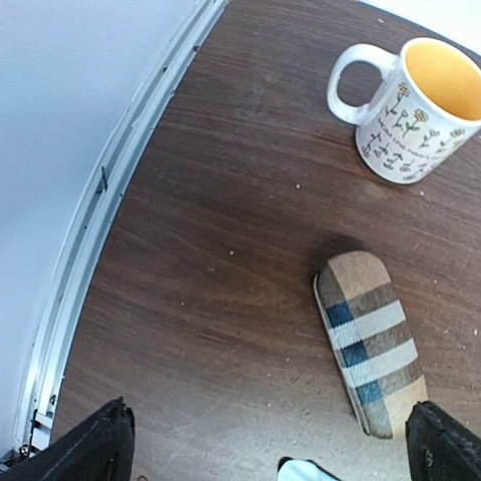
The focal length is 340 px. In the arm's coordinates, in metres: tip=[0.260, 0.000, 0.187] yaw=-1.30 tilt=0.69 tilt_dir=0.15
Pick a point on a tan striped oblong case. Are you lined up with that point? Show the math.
Tan striped oblong case: at (360, 305)
Where the gripper would land if lowered vertically: (250, 371)
Gap right in the picture ≈ 0.082 m
Gap up in the picture ≈ 0.052 m
Picture right, in the arm's axes = (cos(yaw), sin(yaw)) = (cos(-1.30), sin(-1.30)) = (0.267, -0.964)
Picture up, in the arm's axes = (-sin(yaw), cos(yaw)) = (0.964, 0.267)
Move = gap right × picture right + gap up × picture up = 0.082 × (0.267, -0.964) + 0.052 × (0.964, 0.267) = (0.072, -0.065) m
Target = tip + move = (0.260, 0.000) + (0.072, -0.065) = (0.332, -0.065) m
Length of the move = √(0.072² + (-0.065)²) = 0.097 m
Lined up (within 0.02 m)? 0.097 ≥ 0.02, so no
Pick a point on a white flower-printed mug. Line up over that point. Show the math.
White flower-printed mug: at (402, 127)
Where the gripper would land if lowered vertically: (250, 371)
Gap right in the picture ≈ 0.112 m
Gap up in the picture ≈ 0.182 m
Picture right, in the arm's axes = (cos(yaw), sin(yaw)) = (cos(-1.30), sin(-1.30)) = (0.267, -0.964)
Picture up, in the arm's axes = (-sin(yaw), cos(yaw)) = (0.964, 0.267)
Move = gap right × picture right + gap up × picture up = 0.112 × (0.267, -0.964) + 0.182 × (0.964, 0.267) = (0.205, -0.059) m
Target = tip + move = (0.260, 0.000) + (0.205, -0.059) = (0.465, -0.059) m
Length of the move = √(0.205² + (-0.059)²) = 0.213 m
Already lined up (within 0.02 m)? 0.213 ≥ 0.02, so no
